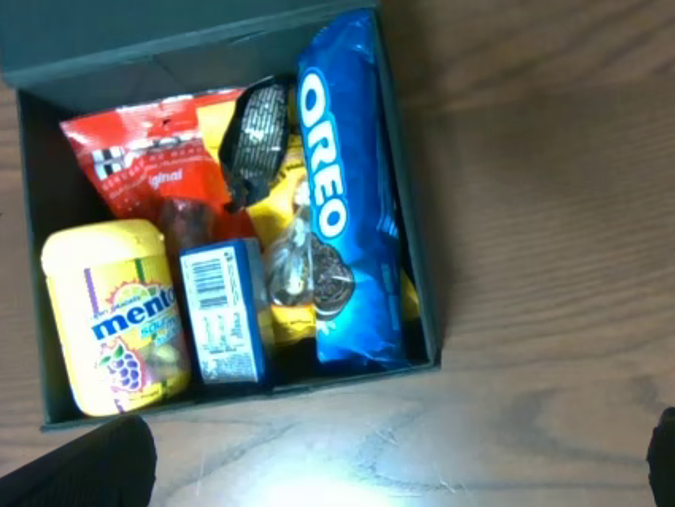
Question: Less than 0.6 metres between the lens and the spot at (578, 264)? Yes or no?
Answer: yes

Question: Less than 0.46 metres between the lens and the spot at (231, 278)? Yes or no?
Answer: yes

Question: Less than 0.4 metres between the lens and the spot at (353, 85)? Yes or no?
Answer: yes

Question: Less than 0.2 metres between the lens and the spot at (404, 455)? Yes or no?
Answer: no

Question: Less than 0.6 metres between the lens and the spot at (280, 240)? Yes or no?
Answer: yes

Question: Less than 0.2 metres between the lens and the spot at (142, 34)? Yes or no?
Answer: no

Question: How much distance separates the camera from the spot at (15, 164)?
Answer: 0.380 metres

